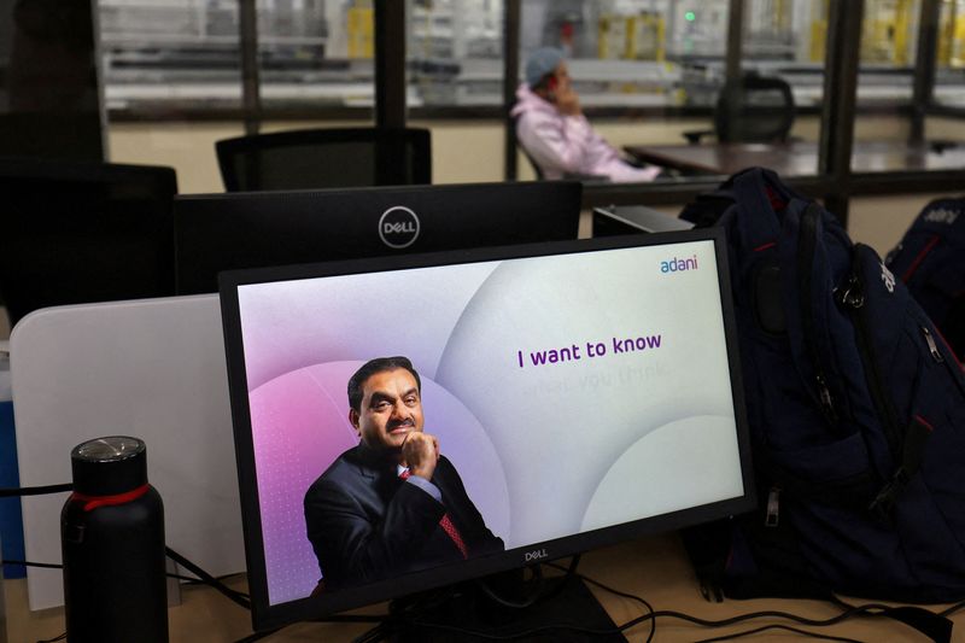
depth to pixel (302,311): 1.43 m
distance camera to the monitor stand at (501,617): 1.55 m
camera range to pixel (203,536): 1.60 m
the dell monitor at (485,398) distance to camera: 1.49 m
distant one of the second dell monitor at (360,224), the bottle cap: The second dell monitor
depth of pixel (684,437): 1.59 m
pixel (696,541) z-depth: 1.68 m
the dell monitor at (485,398) / the monitor stand at (501,617) distance: 0.23 m
